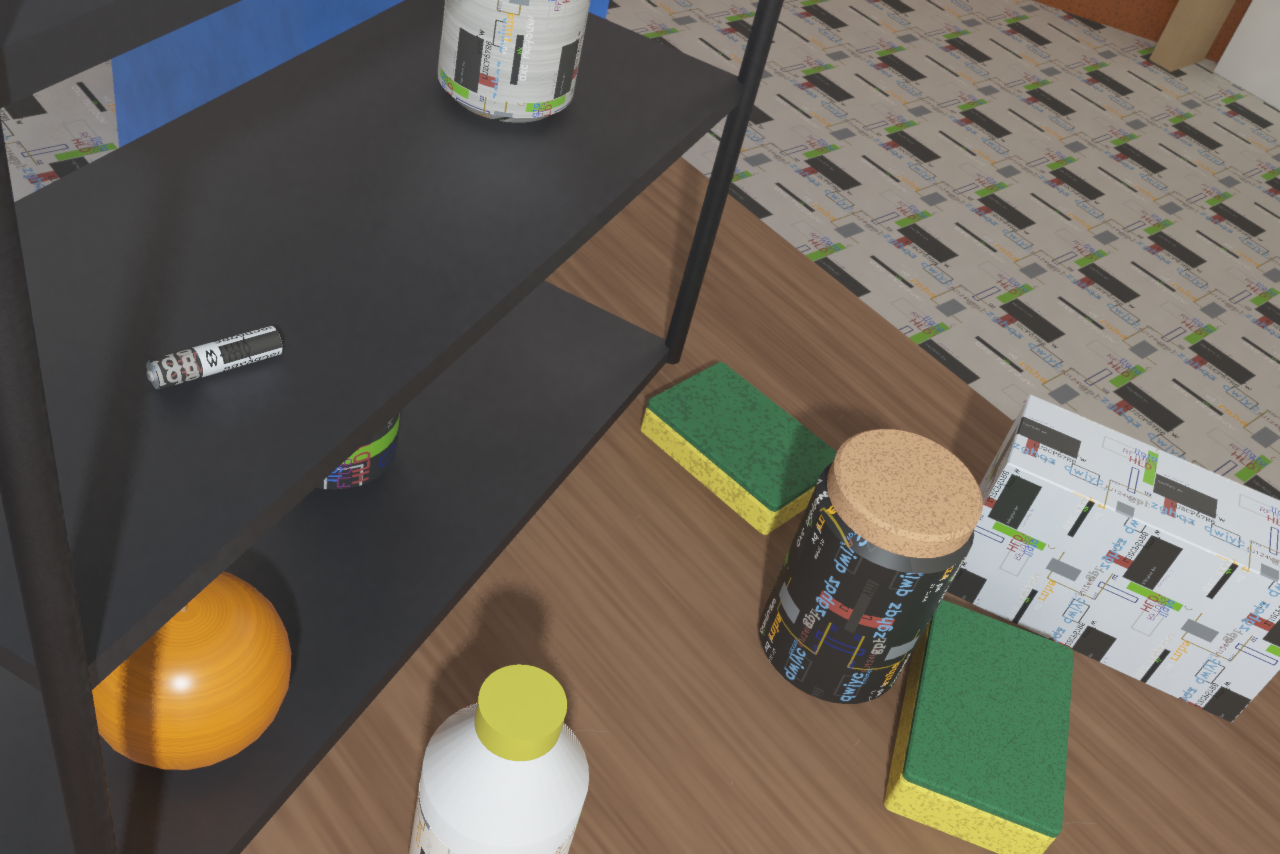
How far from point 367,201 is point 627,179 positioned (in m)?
0.12

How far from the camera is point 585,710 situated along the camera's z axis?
0.60 metres

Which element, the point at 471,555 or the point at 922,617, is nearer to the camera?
the point at 922,617

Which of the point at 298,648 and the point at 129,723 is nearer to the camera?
the point at 129,723

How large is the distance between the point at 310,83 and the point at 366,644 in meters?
0.26

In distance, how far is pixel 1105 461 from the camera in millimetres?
651

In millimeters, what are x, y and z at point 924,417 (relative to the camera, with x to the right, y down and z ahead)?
(181, -6, 808)

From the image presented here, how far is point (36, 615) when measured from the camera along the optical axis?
1.018ft

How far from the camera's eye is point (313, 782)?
1.789 ft

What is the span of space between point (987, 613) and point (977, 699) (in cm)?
9.6

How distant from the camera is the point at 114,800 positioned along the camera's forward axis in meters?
0.51

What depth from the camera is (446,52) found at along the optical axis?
1.905 ft

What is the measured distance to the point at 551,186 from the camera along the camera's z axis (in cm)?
56.1

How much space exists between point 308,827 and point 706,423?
1.021ft

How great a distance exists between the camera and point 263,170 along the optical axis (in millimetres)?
527

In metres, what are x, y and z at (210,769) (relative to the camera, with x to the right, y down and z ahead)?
(-0.178, 0.142, 0.528)

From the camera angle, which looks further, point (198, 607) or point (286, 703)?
point (286, 703)

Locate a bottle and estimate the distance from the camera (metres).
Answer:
(503, 772), 0.430 metres

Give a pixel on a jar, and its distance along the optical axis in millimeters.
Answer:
[869, 565], 559 millimeters
